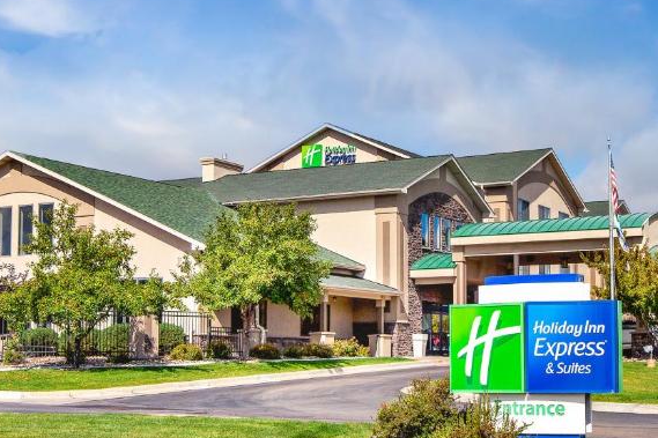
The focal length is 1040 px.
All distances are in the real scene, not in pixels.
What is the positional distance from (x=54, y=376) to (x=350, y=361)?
13.4 metres

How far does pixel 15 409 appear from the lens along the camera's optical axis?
70.3 ft

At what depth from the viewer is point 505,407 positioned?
1374cm

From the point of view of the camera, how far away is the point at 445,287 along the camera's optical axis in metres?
53.5

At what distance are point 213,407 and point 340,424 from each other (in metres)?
4.94

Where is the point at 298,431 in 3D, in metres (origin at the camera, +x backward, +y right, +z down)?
(-17.05, -0.48, 3.42)

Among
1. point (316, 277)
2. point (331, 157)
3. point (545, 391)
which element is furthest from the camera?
point (331, 157)

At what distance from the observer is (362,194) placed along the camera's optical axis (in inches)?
1906

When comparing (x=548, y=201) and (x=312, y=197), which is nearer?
(x=312, y=197)

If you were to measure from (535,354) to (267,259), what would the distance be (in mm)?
23724

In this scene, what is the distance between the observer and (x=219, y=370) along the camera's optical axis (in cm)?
3251

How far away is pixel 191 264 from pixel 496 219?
21973 millimetres

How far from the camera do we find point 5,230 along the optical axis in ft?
153

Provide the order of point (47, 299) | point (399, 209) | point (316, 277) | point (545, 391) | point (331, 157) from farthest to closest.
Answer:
point (331, 157) → point (399, 209) → point (316, 277) → point (47, 299) → point (545, 391)

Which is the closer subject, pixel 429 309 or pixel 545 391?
pixel 545 391

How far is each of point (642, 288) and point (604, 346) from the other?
29.0 metres

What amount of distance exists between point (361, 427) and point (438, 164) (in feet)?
111

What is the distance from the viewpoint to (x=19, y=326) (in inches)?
1302

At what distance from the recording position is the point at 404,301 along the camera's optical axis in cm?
4886

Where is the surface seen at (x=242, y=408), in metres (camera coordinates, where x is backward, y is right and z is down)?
(-22.30, -1.82, 3.99)

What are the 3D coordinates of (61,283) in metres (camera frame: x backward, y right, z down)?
(-32.19, -8.14, 1.96)

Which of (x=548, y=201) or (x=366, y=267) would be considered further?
(x=548, y=201)

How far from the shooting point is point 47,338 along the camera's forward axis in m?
39.8
